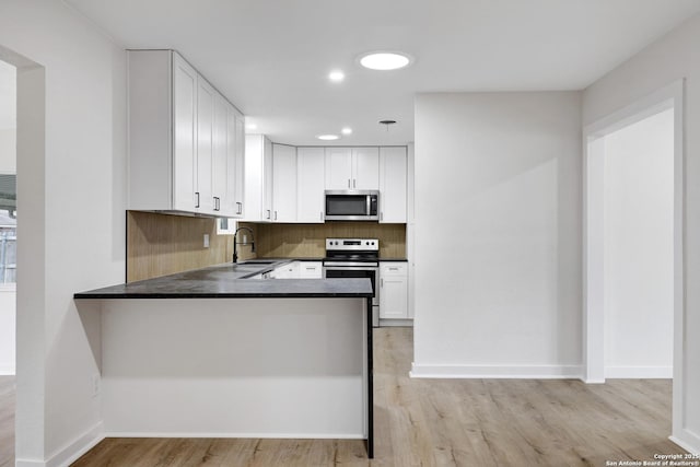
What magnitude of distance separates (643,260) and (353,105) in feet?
8.82

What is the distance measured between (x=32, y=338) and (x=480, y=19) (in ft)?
8.88

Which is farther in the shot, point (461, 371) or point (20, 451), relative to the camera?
point (461, 371)

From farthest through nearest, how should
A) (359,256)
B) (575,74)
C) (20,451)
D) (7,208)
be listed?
(359,256) → (7,208) → (575,74) → (20,451)

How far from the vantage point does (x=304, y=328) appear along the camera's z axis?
8.68 ft

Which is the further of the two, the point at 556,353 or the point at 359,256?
the point at 359,256

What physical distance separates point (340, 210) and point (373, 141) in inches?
37.9

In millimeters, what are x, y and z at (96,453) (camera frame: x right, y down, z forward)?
(-1315, 1142, 2473)

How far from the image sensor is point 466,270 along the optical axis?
12.5 ft

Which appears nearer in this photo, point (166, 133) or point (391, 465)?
point (391, 465)

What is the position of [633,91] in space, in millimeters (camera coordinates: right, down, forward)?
(1831, -917, 3072)

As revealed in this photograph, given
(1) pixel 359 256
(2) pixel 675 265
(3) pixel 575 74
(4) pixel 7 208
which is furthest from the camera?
(1) pixel 359 256

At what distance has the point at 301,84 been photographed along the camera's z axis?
11.8 ft

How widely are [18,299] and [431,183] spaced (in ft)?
9.26

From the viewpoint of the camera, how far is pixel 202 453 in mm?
2475

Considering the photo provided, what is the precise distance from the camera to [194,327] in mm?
2658

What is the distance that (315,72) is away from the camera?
3.33 metres

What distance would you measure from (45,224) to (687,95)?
331 cm

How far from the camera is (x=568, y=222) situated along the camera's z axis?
3.79 meters

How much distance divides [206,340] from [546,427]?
2050 millimetres

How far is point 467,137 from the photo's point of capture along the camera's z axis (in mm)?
3824

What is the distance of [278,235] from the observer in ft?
21.6

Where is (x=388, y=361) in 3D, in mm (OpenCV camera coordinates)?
(349, 1151, 4281)
